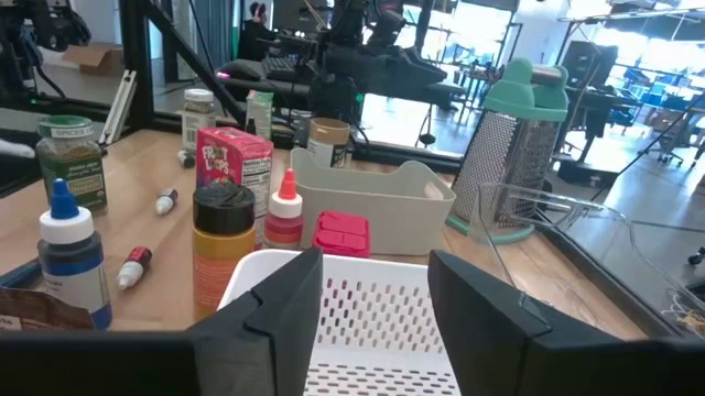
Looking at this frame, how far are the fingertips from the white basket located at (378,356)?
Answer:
~21.0 centimetres.
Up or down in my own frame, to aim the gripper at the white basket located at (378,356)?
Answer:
Down.
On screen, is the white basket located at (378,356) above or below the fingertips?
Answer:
Below.
